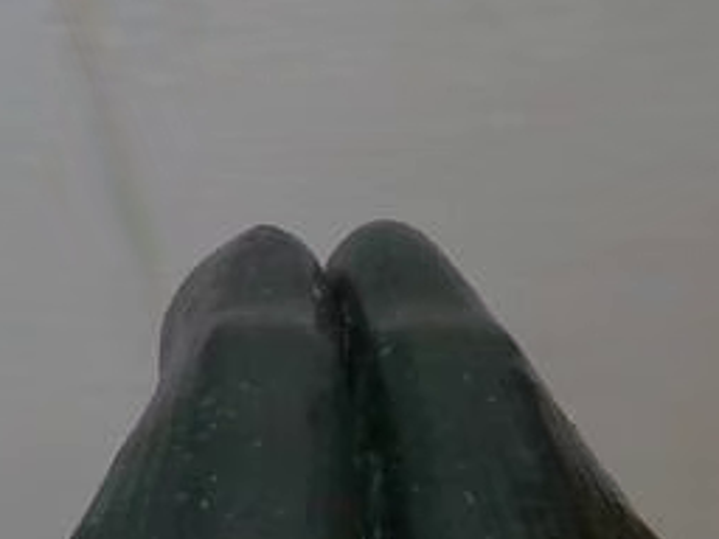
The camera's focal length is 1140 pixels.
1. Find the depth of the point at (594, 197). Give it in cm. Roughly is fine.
42 centimetres
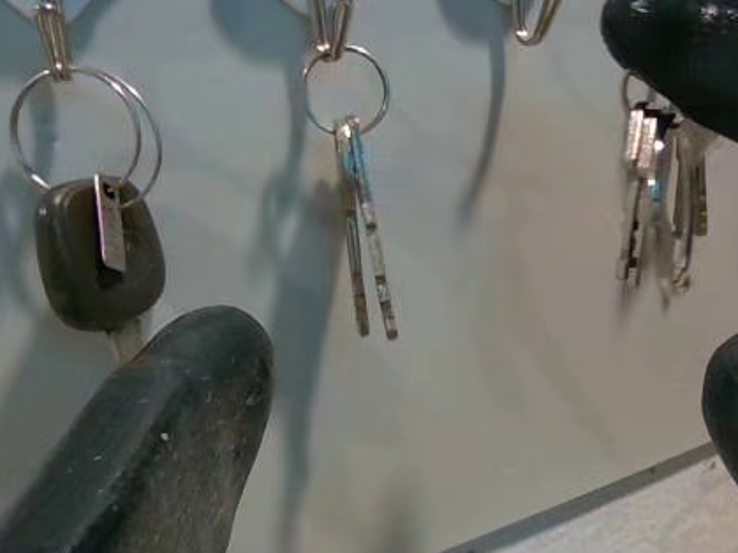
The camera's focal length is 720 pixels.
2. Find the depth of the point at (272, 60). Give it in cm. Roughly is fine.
19 centimetres
